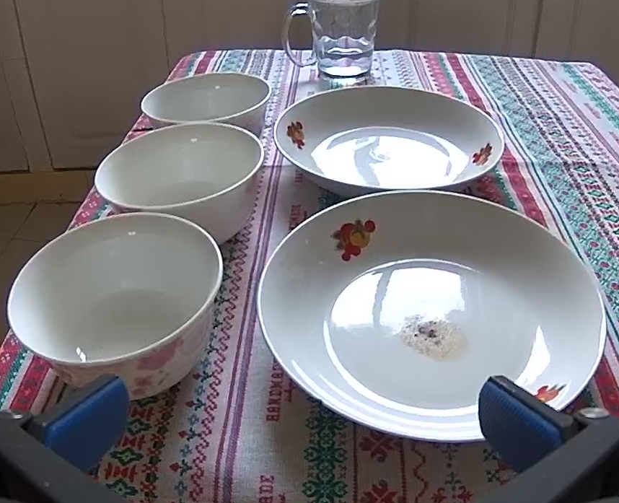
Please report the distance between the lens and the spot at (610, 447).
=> 80 millimeters
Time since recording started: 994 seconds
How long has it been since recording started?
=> 994 seconds
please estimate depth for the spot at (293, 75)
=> 602 millimeters
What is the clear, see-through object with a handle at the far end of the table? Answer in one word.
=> Mug
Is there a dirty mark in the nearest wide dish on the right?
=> Yes, there is a dark, speckled mark in it.
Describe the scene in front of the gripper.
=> White dishes are laid out in two rows on a table, with three deep bowls on the left and two wide, shallow dishes with floral decorations on the right. The table has a colourful patterned cloth on it, and a clear glass vessel stands behind the dishes. Pale panelled doors or cabinets are visible in the background.
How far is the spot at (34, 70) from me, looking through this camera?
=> 1161 millimeters
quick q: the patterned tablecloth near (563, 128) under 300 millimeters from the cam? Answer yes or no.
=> No
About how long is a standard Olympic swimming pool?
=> 50 metres
